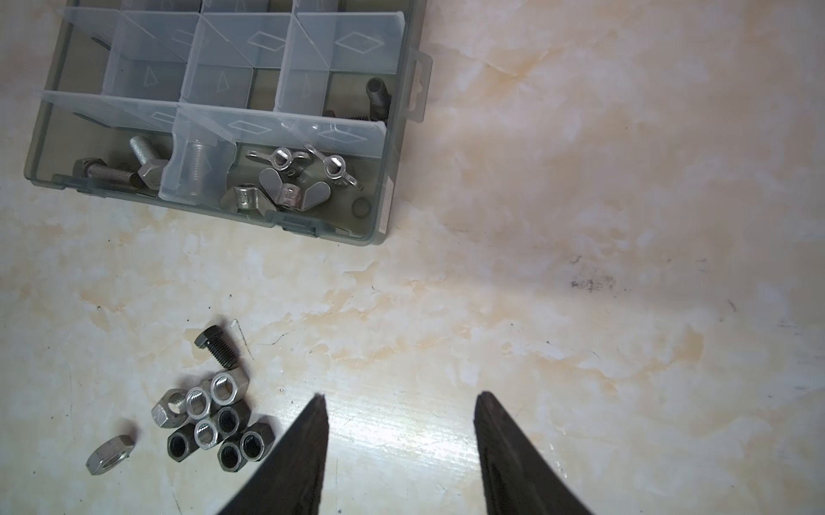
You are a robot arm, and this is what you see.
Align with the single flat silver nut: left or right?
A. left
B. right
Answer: A. left
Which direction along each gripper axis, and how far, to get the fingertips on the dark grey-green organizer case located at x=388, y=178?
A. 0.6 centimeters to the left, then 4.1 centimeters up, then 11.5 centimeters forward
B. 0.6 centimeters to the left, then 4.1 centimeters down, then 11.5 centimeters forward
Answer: A. 0.6 centimeters to the left, then 4.1 centimeters up, then 11.5 centimeters forward
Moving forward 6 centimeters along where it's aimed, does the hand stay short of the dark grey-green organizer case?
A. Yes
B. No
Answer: A. Yes
